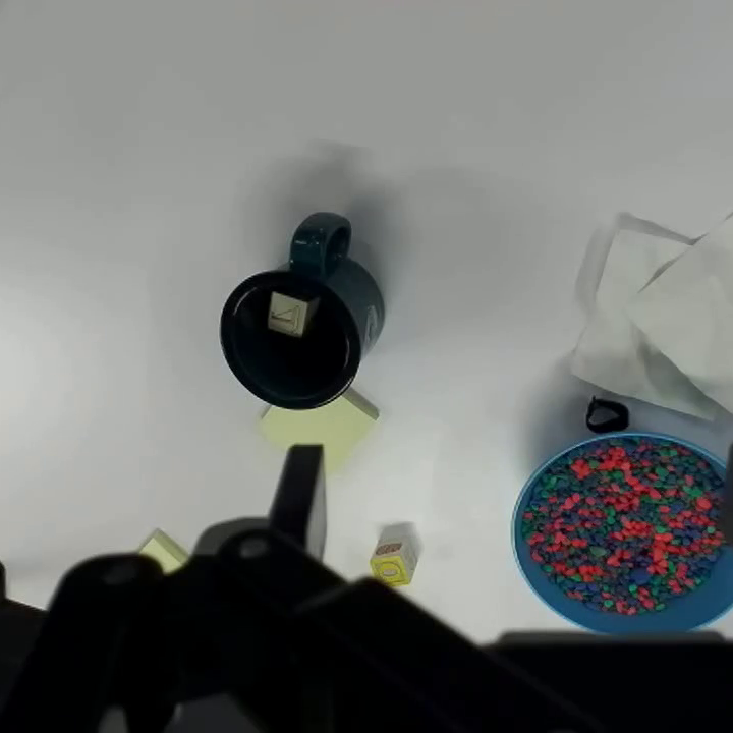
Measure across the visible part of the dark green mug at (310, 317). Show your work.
Real span ≈ 8.7 cm
Endpoints: (265, 272), (358, 365)
Span in the image = sqrt((358 - 265)^2 + (365 - 272)^2) = 132 px
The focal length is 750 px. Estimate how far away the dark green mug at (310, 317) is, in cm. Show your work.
Distance from the camera = focal length * real span / span in the image = 750 * 8.7 / 132 = 49.4 cm
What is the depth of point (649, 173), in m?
0.52
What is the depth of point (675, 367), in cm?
55.9
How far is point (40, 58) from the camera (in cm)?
59.6
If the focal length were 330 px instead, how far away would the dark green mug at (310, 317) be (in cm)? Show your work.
Distance from the camera = focal length * real span / span in the image = 330 * 8.7 / 132 = 21.7 cm
